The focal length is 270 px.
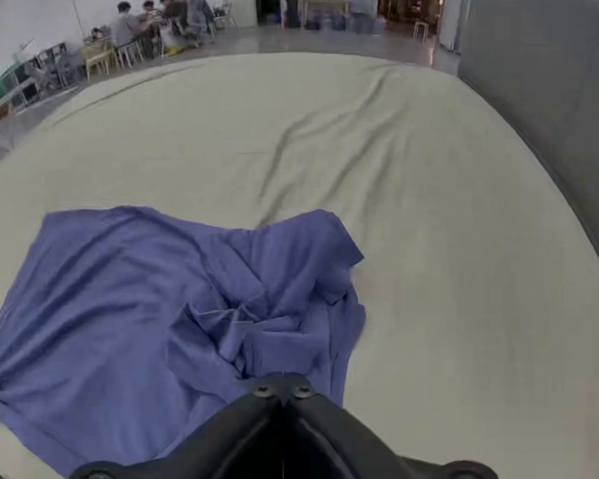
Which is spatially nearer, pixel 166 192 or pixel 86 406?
pixel 86 406

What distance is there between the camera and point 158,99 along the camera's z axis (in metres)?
0.660

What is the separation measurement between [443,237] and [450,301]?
0.316 ft

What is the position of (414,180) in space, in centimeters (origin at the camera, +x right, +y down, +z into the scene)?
(18.4, -9.5, 39.7)

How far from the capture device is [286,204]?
356mm

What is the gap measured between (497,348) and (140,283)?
1.380 feet

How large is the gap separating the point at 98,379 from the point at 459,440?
36.7cm

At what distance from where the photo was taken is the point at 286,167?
41.0cm

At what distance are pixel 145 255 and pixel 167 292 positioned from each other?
2.78 inches

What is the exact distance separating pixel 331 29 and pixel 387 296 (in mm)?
6360

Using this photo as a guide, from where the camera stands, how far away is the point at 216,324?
239mm

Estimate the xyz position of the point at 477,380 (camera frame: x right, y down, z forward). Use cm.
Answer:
(18.6, 14.0, 20.8)

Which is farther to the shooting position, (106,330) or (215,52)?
(215,52)

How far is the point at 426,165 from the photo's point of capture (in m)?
0.427

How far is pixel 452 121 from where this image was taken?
22.26 inches

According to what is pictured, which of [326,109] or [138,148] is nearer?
[138,148]

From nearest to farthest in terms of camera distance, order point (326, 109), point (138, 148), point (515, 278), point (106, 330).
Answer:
1. point (106, 330)
2. point (515, 278)
3. point (138, 148)
4. point (326, 109)

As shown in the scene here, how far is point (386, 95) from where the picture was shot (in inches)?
24.89

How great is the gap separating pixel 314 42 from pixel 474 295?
468.1 centimetres

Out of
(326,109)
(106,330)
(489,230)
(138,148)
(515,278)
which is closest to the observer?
(106,330)

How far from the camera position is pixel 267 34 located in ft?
14.026

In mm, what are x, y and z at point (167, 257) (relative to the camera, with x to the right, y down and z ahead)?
(-161, 21, 297)

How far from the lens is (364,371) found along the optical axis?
0.221m
